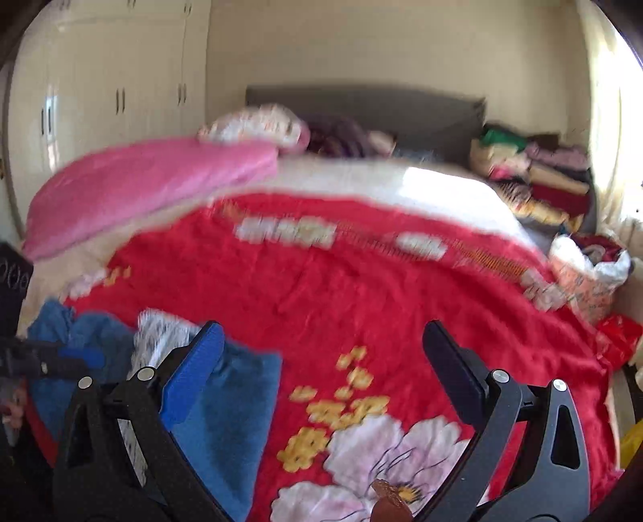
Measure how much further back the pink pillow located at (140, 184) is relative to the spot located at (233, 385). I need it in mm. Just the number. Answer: 392
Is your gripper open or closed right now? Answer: My gripper is open, with its two jaws spread wide apart.
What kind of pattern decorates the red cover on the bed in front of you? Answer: A floral pattern
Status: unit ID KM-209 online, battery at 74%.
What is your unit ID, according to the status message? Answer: KM-209
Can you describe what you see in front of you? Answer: I see a bed with a red floral cover, a bright pink bundle and blue fabric on it, with a stack of folded cloth and white cupboards behind, and my gripper jaws in the foreground.
